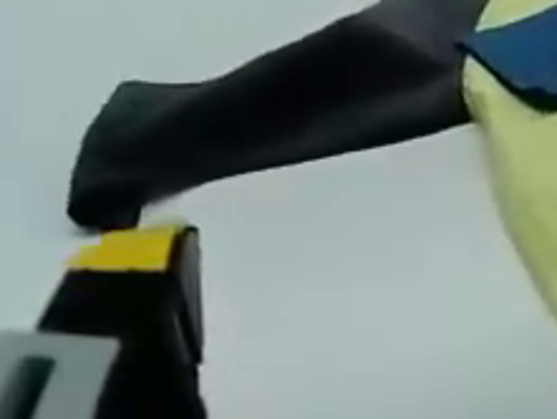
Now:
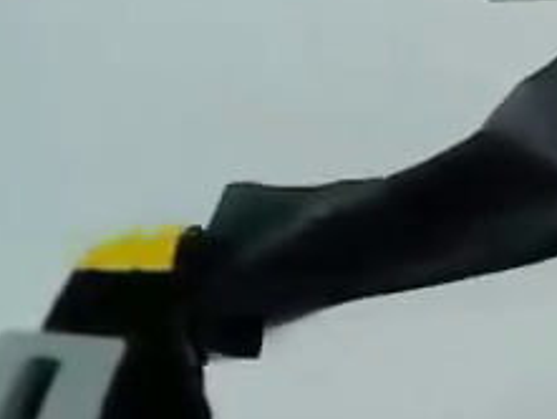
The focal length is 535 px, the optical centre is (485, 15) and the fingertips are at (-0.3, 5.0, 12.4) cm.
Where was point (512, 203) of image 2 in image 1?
[376, 87]
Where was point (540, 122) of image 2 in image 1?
[414, 19]
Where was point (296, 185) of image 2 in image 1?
[183, 83]
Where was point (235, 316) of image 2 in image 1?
[112, 191]
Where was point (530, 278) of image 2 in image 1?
[390, 157]
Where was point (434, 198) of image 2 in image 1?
[302, 82]
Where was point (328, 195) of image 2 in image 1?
[205, 85]
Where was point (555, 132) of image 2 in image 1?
[429, 27]
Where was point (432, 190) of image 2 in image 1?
[298, 72]
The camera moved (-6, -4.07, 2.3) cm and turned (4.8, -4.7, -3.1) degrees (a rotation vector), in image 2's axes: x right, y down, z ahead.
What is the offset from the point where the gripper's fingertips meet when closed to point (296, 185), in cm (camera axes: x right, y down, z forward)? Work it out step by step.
Same point in image 1: (183, 83)
Lens distortion: too large to triangulate
Depth by eye ≈ 27.6 cm
Right of the camera ≈ -10.6 cm
Down from the camera ≈ 9.5 cm
From the fingertips = (right, down, depth) − fingertips = (-10.6, 9.5, 27.6) − (-0.3, 5.0, 12.4) = (-10.3, 4.5, 15.2) cm
Would closing now pinch that exact spot? no
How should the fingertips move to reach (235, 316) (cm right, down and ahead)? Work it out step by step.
Same point in image 1: (112, 191)
Lens distortion: too large to triangulate
Depth by eye ≈ 19.8 cm
Right of the camera ≈ -11.5 cm
Down from the camera ≈ 13.9 cm
From the fingertips = (right, down, depth) − fingertips = (-11.5, 13.9, 19.8) − (-0.3, 5.0, 12.4) = (-11.2, 8.9, 7.4) cm
Would closing now pinch that exact spot? no
